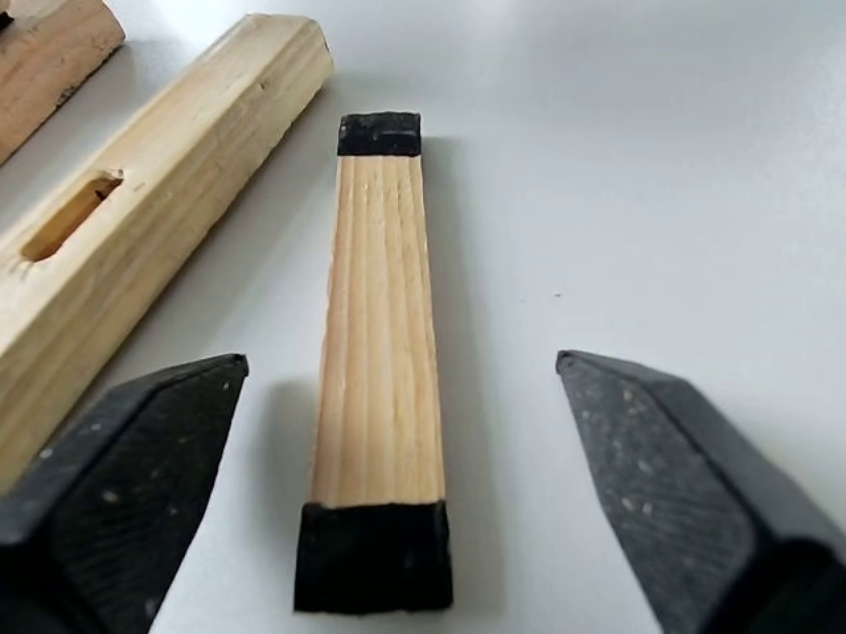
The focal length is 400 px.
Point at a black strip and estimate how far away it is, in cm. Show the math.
Location: (380, 132)
Endpoints: (339, 134), (419, 134)
Size in the image = 419 - 339 = 80 px
Real size: about 2.7 cm
Depth = focal length * real size / size in the image = 400 * 2.7 / 80 = 13.5 cm
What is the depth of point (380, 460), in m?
0.08
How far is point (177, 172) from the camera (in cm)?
11.1
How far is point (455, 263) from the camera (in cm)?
11.7
